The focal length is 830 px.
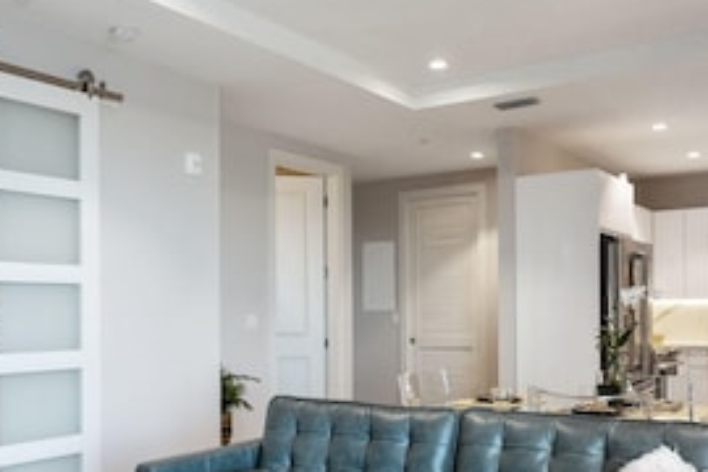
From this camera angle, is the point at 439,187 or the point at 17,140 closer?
the point at 17,140

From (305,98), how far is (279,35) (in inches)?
36.9

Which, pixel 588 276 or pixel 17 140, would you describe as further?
pixel 588 276

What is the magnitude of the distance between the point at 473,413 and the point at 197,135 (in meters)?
2.71

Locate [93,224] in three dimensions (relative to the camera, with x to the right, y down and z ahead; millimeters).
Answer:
(-1353, -49, 4268)

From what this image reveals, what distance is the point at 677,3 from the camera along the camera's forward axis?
447cm

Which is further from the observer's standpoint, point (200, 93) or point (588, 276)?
point (588, 276)

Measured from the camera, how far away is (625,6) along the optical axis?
4492mm

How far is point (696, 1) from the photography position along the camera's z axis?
444 cm

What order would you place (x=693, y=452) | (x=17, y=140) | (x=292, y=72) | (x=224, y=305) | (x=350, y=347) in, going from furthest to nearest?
(x=350, y=347)
(x=224, y=305)
(x=292, y=72)
(x=17, y=140)
(x=693, y=452)

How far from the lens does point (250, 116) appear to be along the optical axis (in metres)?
6.11

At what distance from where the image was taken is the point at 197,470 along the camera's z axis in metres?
3.25

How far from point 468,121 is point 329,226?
1.77m

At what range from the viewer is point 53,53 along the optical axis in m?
4.25

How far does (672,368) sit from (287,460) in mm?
5250

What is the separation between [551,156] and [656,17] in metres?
2.48

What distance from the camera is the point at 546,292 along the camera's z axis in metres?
6.27

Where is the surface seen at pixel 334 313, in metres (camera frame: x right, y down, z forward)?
(-0.18, 0.71, 7.41)

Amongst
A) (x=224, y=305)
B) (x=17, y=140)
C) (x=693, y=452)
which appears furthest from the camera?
(x=224, y=305)

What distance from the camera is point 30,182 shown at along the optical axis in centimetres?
399

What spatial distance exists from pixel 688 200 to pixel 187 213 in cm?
583

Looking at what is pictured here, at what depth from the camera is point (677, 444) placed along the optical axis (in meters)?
2.73

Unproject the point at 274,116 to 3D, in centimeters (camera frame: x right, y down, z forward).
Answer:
(-59, -84, 612)
